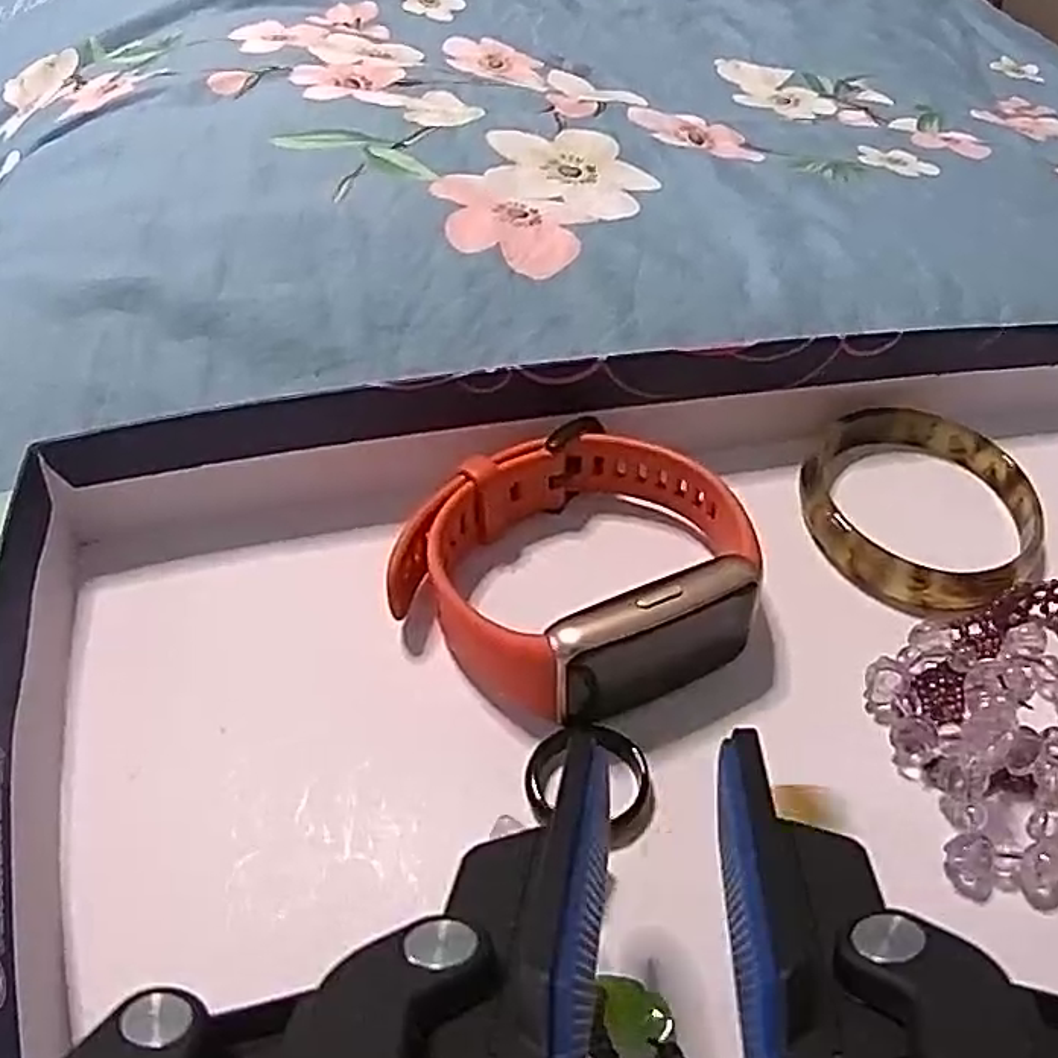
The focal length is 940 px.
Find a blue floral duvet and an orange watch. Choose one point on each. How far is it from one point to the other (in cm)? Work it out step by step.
Blue floral duvet: at (458, 82), depth ≈ 53.4 cm
Orange watch: at (610, 658), depth ≈ 16.4 cm
Gap across the image ≈ 32.3 cm
Depth gap = 53.4 − 16.4 = 37.0 cm
Total distance = √(gap across the image² + depth gap²) = √(32.3² + 37.0²) = 49.1 cm
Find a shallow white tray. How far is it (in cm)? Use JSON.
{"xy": [254, 776], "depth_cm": 15.9}
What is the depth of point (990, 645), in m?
0.19
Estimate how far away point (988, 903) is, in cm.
15.7
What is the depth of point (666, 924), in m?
0.15
